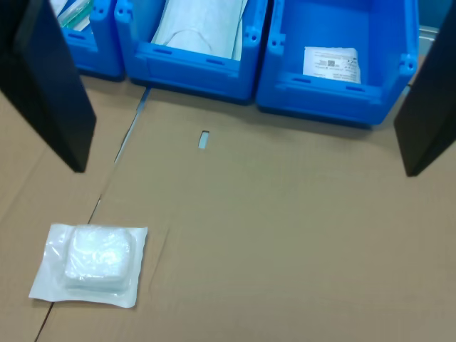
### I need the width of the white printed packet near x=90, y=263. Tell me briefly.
The white printed packet near x=90, y=263 measures 8.4 centimetres across.

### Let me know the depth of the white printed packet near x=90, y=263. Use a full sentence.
The camera's distance to the white printed packet near x=90, y=263 comes out to 36.1 centimetres.

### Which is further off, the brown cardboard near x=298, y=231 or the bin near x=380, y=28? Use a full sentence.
Of the brown cardboard near x=298, y=231 and the bin near x=380, y=28, the one sitting further away is the bin.

